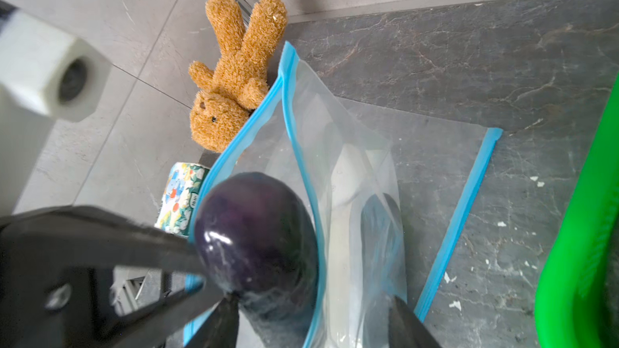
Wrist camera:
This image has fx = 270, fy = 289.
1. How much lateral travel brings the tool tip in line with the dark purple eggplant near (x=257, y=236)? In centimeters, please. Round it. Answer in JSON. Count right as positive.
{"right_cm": -2}
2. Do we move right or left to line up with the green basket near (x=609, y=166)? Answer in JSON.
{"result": "right"}
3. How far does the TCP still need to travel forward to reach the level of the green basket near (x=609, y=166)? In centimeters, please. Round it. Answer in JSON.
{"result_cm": 9}
